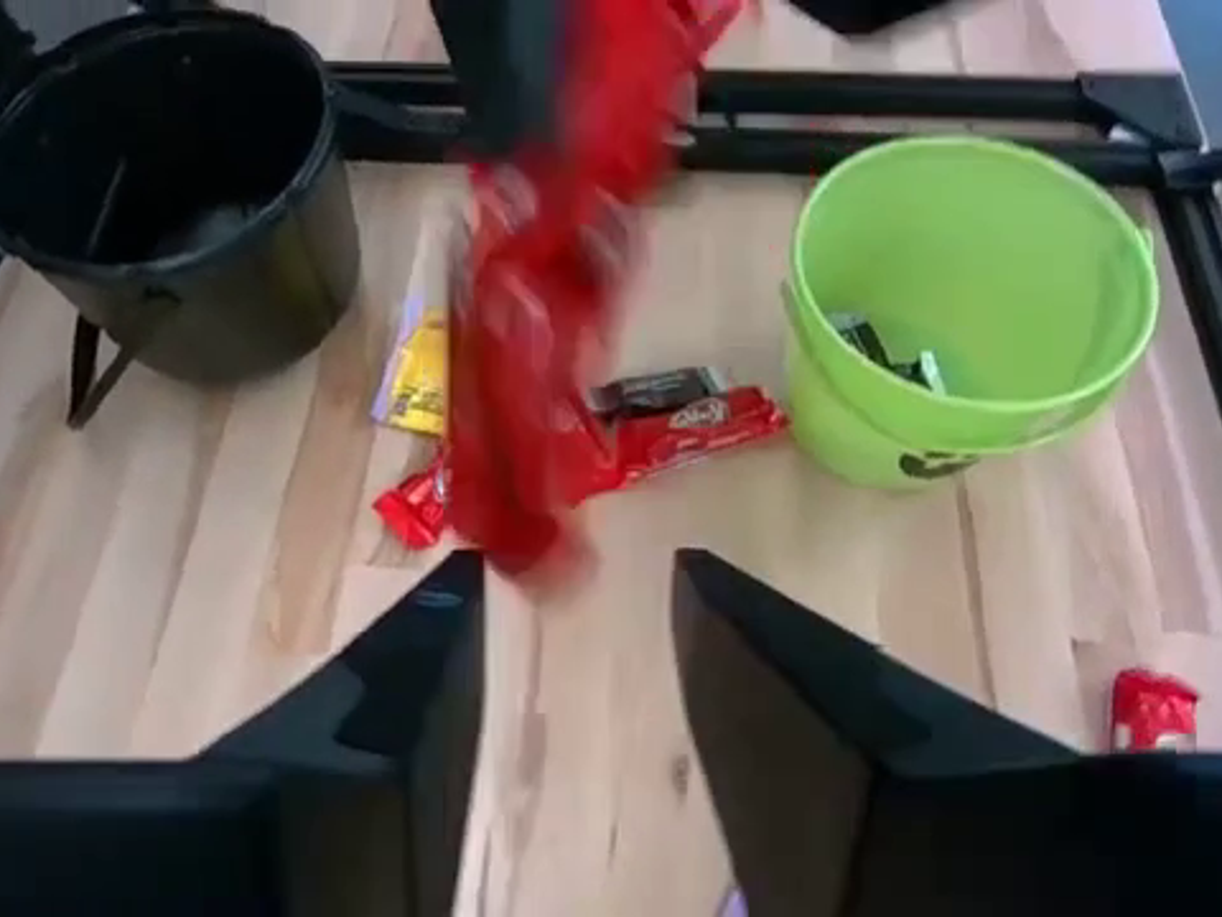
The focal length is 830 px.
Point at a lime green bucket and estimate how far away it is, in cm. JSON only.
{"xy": [973, 301], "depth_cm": 42.9}
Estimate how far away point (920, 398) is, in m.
0.324
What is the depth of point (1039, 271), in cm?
39.1
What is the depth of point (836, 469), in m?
0.428
